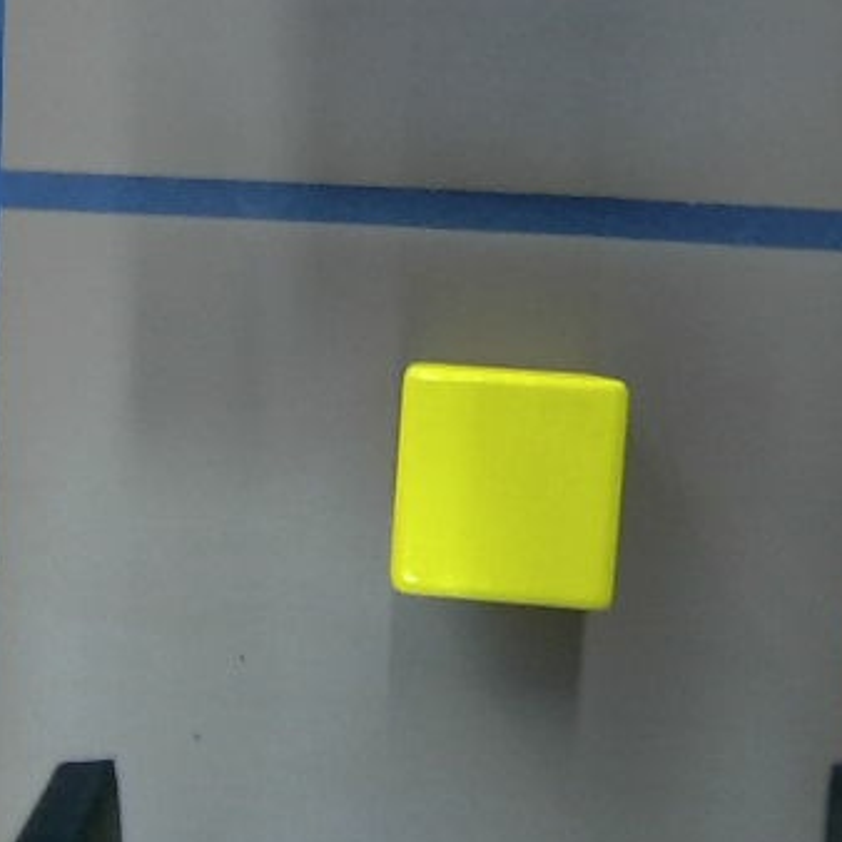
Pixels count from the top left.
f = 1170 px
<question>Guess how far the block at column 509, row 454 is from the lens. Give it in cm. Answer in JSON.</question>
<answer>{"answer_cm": 25.4}</answer>
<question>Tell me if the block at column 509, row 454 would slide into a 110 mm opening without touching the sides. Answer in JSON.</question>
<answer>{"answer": true}</answer>
